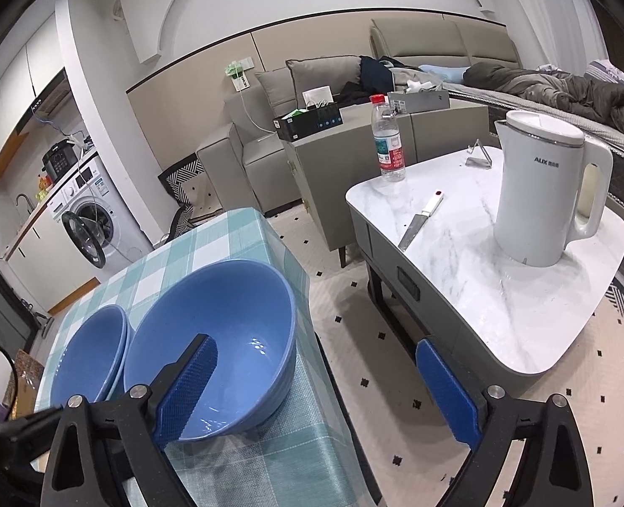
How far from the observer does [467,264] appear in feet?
1.168

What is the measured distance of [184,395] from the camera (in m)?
0.075

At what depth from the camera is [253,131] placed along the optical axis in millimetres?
1651

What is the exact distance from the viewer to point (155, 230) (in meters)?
1.509

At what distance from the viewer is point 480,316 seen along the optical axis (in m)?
0.284

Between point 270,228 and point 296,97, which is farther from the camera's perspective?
point 296,97

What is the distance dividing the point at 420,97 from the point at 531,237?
55.7 cm

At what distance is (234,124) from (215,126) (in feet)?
0.926

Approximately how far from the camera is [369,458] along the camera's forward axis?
1.445 ft

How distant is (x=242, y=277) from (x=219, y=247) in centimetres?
23.4

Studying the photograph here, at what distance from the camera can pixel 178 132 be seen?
64.12 inches

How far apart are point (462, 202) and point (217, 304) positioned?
1.673 feet

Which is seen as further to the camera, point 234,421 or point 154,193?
point 154,193

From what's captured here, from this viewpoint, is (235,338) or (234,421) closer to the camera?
(234,421)

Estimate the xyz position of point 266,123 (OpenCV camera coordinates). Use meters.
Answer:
(-0.320, -0.921, 1.631)

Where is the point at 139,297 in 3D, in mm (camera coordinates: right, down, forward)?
(-332, 79, 408)

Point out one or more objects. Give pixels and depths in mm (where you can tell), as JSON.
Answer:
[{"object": "knife", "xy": [422, 220], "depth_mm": 466}, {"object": "marble side table", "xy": [535, 313], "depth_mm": 250}, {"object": "white kettle", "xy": [543, 195]}, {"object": "washing machine", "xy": [90, 233]}, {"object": "water bottle", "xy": [388, 145]}]

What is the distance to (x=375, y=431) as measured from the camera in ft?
1.604
